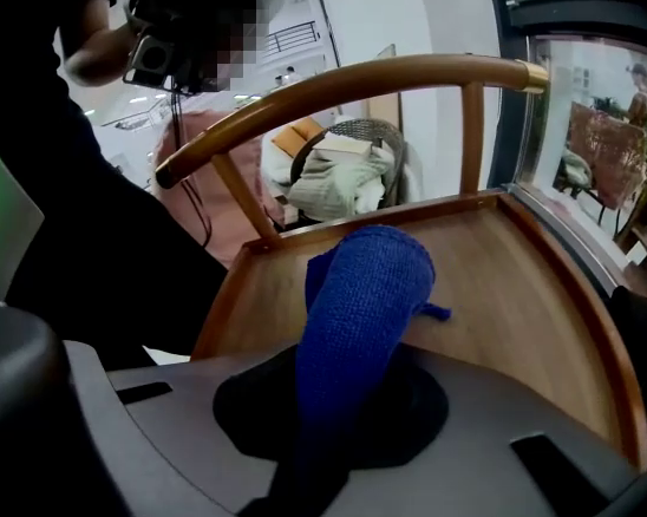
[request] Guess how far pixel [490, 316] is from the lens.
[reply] approximately 0.084 m
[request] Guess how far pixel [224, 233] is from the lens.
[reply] approximately 0.529 m
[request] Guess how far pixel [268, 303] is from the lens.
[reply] approximately 0.153 m
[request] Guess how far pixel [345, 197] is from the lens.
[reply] approximately 0.546 m
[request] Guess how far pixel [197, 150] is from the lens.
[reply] approximately 0.126 m
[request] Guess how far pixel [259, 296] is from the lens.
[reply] approximately 0.162 m
